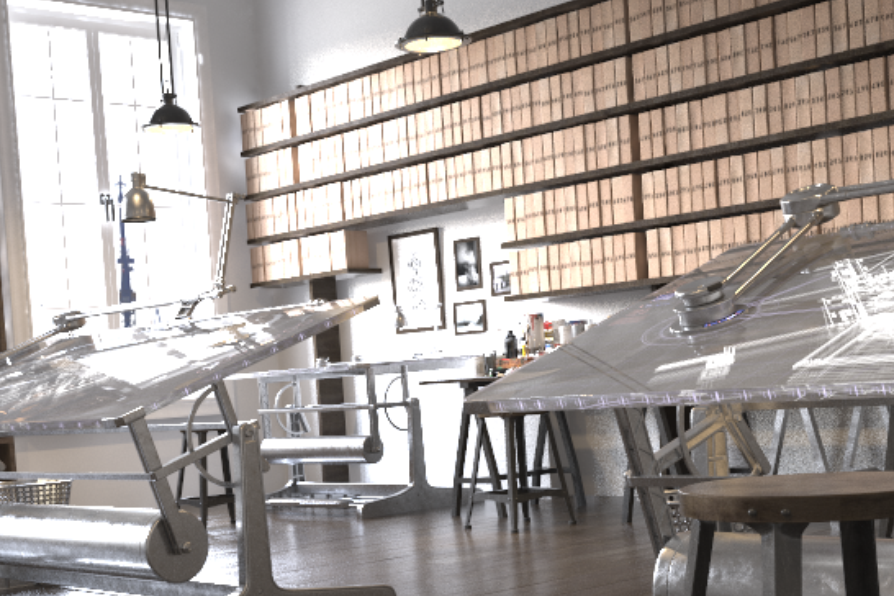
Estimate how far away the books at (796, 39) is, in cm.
614.2
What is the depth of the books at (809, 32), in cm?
609.2
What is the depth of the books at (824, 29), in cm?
603.7
